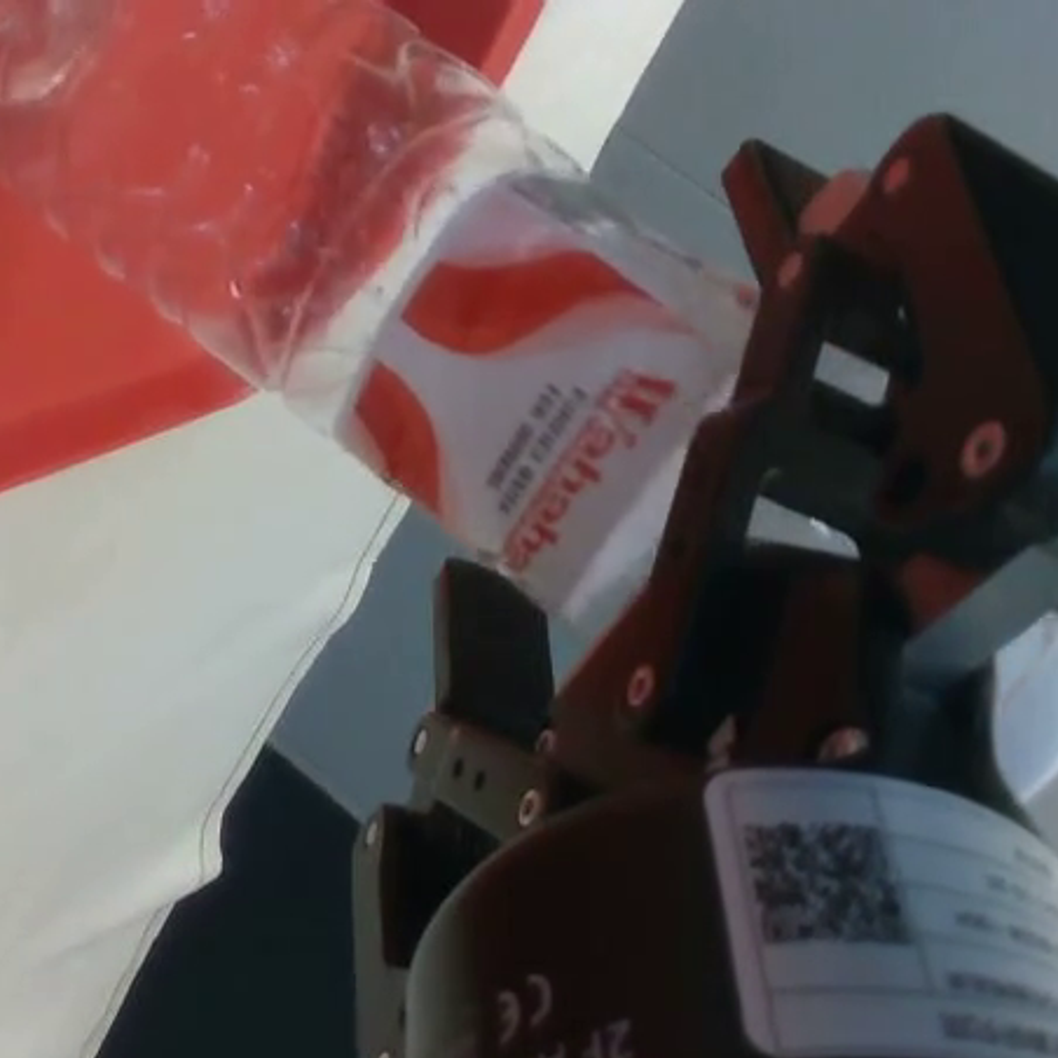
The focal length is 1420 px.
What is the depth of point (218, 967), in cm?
103.2
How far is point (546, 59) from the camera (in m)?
0.458
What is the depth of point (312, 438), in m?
0.515
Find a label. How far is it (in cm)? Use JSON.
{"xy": [546, 363], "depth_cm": 20.4}
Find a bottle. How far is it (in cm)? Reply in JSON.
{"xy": [324, 197], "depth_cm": 21.9}
